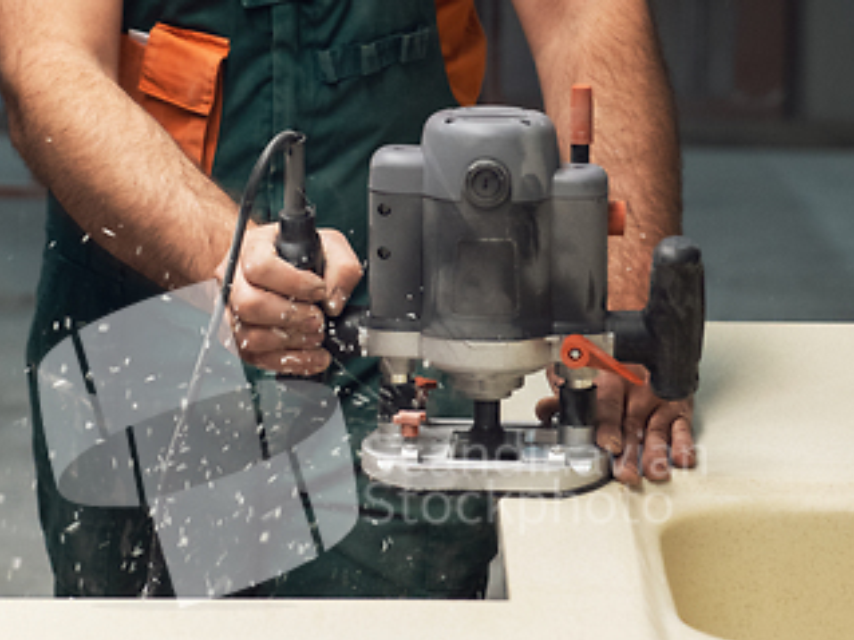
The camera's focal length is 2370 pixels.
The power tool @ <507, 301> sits 5.4ft from the camera.
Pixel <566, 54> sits 7.1ft from the camera.
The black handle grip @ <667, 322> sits 5.5ft from the camera.
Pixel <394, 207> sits 5.4ft from the camera.
